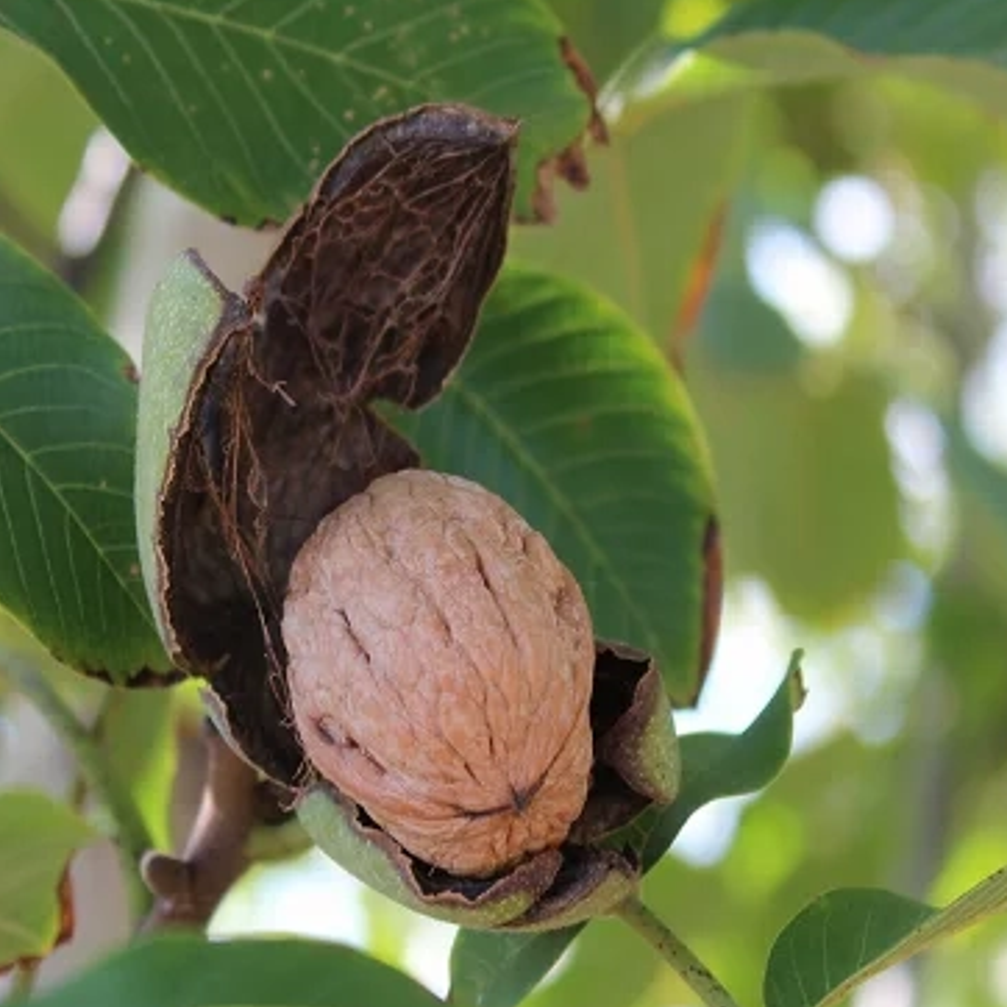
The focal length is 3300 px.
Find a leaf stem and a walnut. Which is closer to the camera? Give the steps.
Leaf stem: pixel (76, 744), depth: about 38.3 cm
Walnut: pixel (443, 671), depth: about 31.7 cm
Compare the depths: 31.7 < 38.3
Closer to the camera: walnut
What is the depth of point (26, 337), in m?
0.34
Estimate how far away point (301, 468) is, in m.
0.35
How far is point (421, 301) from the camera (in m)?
0.35
